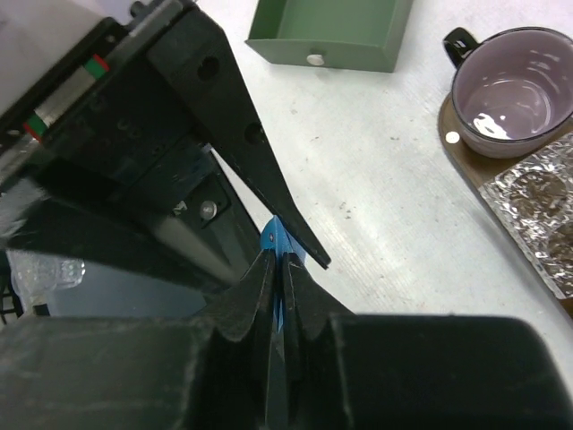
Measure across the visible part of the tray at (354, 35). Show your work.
Actual size: about 19.2 cm
Edges: (249, 36), (402, 36)
Size in the image = 402 - 249 = 153 px
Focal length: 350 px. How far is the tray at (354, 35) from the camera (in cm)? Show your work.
Depth = focal length * actual size / size in the image = 350 * 19.2 / 153 = 43.9 cm
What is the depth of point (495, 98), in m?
0.342
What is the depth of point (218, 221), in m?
0.531
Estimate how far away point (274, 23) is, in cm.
48.9
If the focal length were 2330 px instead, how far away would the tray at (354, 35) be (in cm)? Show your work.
Depth = focal length * actual size / size in the image = 2330 * 19.2 / 153 = 292.4 cm
